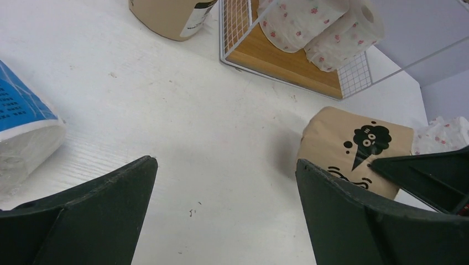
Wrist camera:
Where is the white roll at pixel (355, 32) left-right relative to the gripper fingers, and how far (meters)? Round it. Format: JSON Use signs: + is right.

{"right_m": 0.22}

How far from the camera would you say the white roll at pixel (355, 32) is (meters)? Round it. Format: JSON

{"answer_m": 0.42}

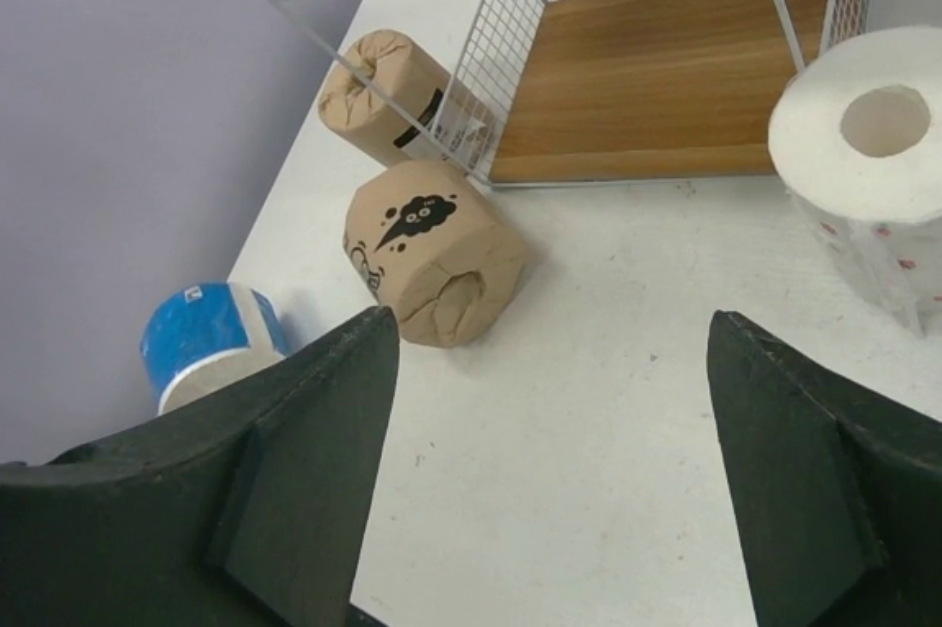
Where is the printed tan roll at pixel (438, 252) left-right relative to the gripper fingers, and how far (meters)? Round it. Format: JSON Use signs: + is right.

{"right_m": -0.08}

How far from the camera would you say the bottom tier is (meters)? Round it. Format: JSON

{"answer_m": 0.56}

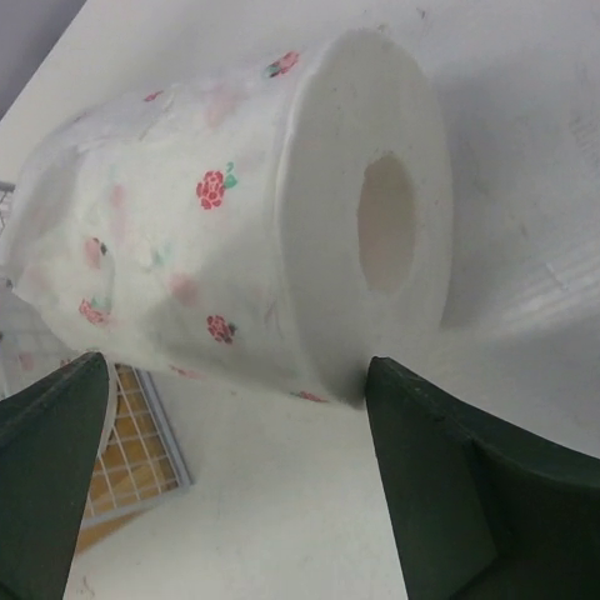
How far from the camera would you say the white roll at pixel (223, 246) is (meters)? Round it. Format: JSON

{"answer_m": 0.13}

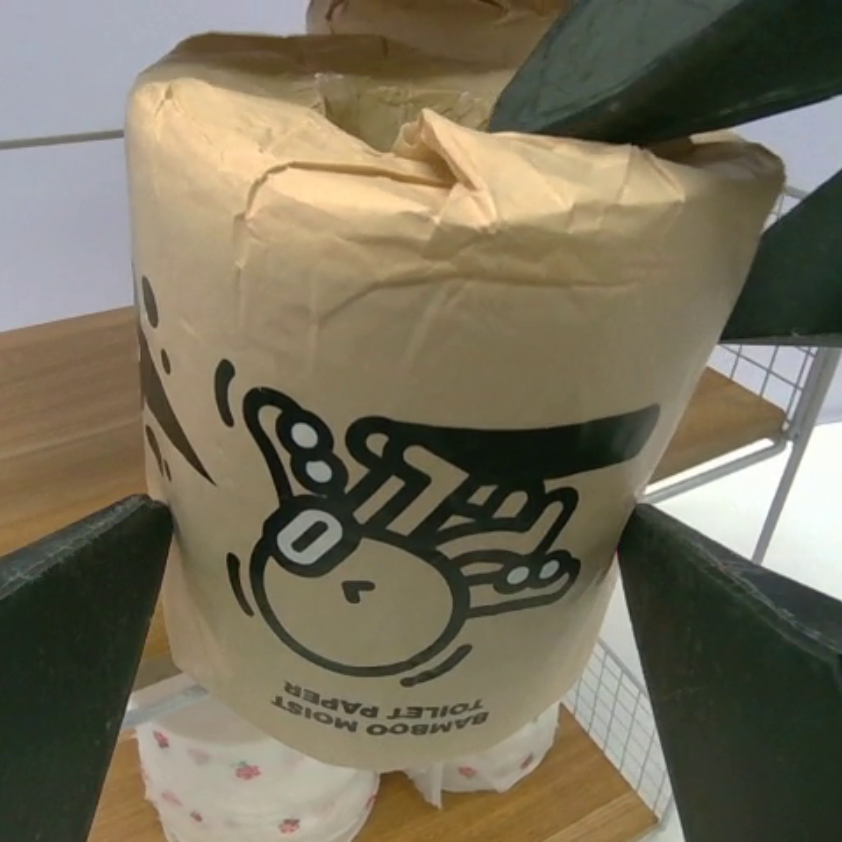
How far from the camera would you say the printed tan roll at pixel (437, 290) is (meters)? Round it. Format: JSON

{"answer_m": 0.09}

